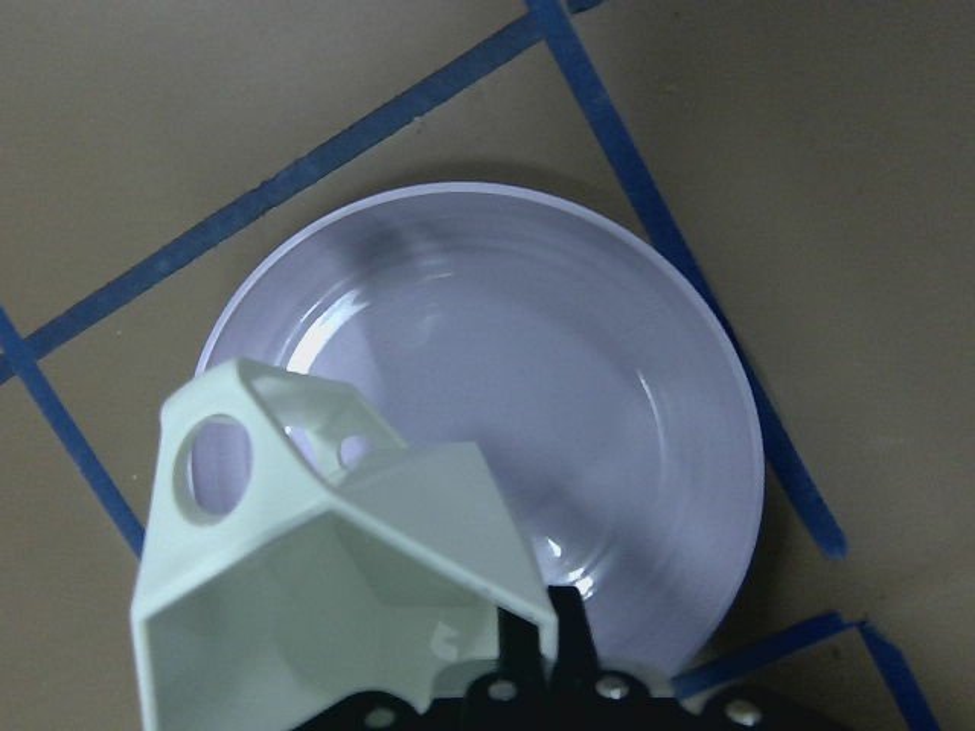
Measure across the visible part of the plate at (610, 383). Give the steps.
True size ≈ 18.2 cm
Edges: (307, 227), (754, 542)
Size in the image = √((754 - 307)² + (542 - 227)²) = 547 px
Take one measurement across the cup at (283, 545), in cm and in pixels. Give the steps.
True size ≈ 8.6 cm
Edges: (145, 545), (526, 545)
Size in the image = 526 - 145 = 381 px
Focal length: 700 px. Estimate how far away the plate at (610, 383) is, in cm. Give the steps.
Distance = focal length × true size / size in the image = 700 × 18.2 / 547 = 23.3 cm
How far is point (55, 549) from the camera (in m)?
0.292
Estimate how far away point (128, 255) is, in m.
0.264
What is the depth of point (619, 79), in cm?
23.5
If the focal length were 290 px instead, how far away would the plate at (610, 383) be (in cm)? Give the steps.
Distance = focal length × true size / size in the image = 290 × 18.2 / 547 = 9.6 cm
